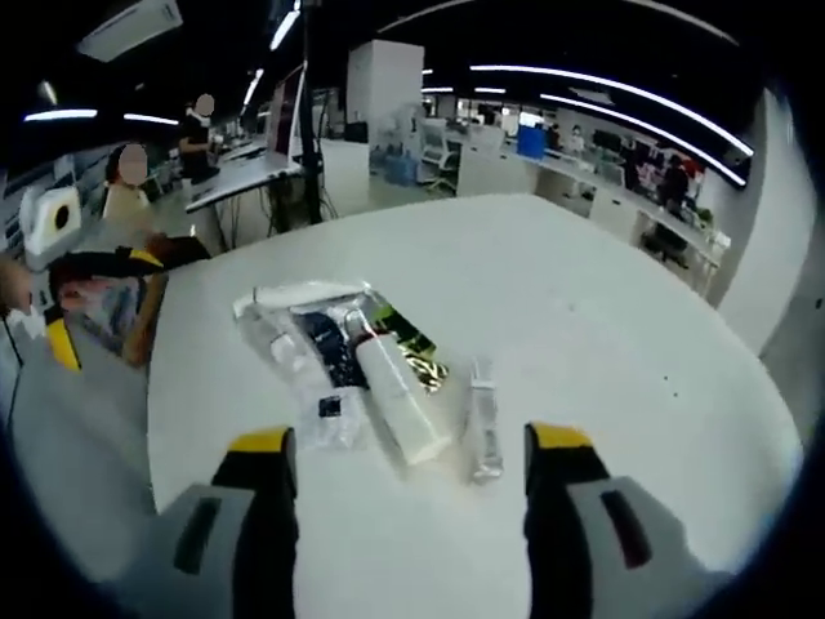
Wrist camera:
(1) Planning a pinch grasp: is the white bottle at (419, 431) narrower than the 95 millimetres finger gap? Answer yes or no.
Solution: Yes
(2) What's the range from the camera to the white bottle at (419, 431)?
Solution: Close to 18.6 centimetres.
